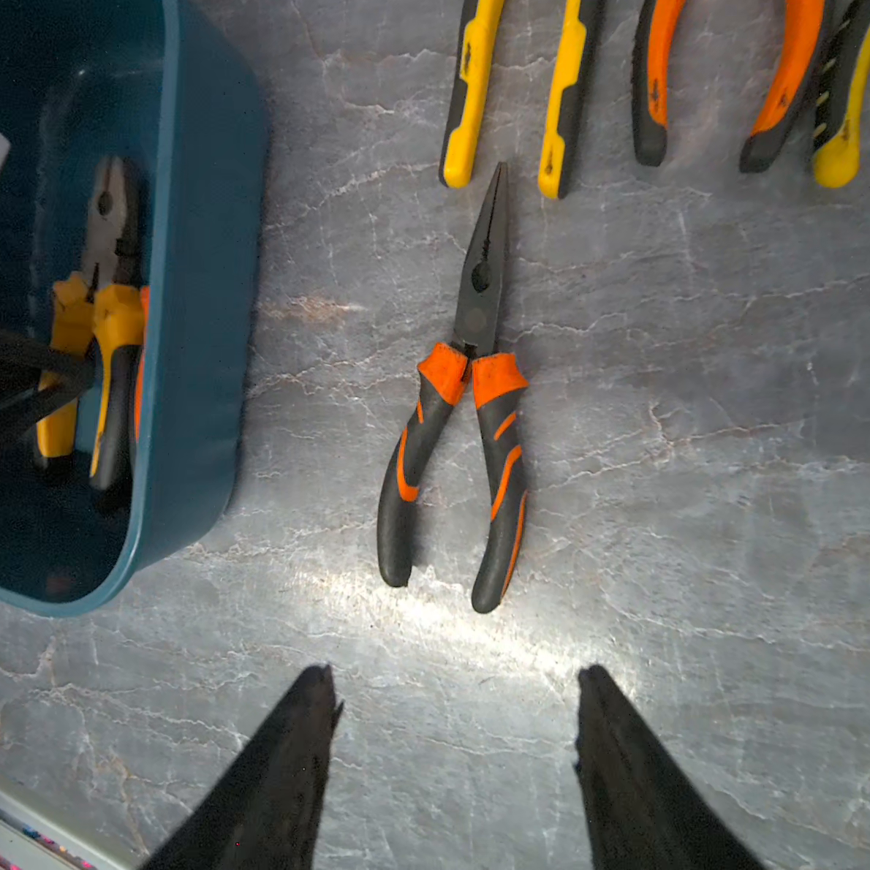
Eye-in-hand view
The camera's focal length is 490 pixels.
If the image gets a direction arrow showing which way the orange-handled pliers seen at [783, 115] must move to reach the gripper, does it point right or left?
left

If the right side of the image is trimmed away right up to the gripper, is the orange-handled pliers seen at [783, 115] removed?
yes

